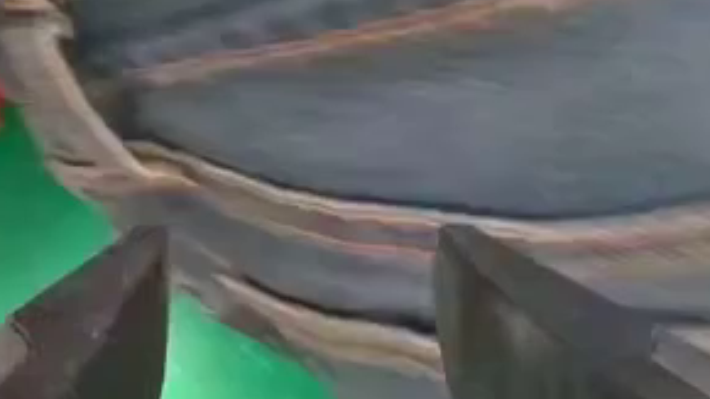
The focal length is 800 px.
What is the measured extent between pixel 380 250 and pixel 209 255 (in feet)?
0.154

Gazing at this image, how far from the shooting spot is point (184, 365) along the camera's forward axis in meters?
0.306

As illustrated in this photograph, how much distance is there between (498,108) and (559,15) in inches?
0.85

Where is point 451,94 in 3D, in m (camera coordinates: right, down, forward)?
(0.018, -0.021, 0.158)

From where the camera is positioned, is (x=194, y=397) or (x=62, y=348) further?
(x=194, y=397)

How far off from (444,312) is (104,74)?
0.334 feet

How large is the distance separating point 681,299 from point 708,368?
3.80 inches

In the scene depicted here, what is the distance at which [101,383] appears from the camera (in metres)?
0.070

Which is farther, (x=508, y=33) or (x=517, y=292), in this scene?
(x=508, y=33)

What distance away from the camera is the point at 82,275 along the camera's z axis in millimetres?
85

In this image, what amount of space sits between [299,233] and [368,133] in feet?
0.105

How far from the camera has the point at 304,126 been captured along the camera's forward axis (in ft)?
0.561

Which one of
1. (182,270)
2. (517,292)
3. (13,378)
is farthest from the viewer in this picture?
(182,270)

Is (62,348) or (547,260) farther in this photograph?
(547,260)

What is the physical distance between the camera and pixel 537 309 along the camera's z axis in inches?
3.29

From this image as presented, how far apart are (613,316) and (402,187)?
9.0cm

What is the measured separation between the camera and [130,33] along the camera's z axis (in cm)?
16.1

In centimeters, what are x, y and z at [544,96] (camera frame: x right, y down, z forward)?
(3.4, -1.9, 15.4)

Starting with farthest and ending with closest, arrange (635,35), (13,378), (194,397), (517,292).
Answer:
1. (194,397)
2. (635,35)
3. (517,292)
4. (13,378)

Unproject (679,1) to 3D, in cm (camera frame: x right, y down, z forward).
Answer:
(5.3, -3.3, 14.0)

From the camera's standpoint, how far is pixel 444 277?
4.21 inches

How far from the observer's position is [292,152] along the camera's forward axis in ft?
0.575

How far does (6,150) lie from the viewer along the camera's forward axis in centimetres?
31.2
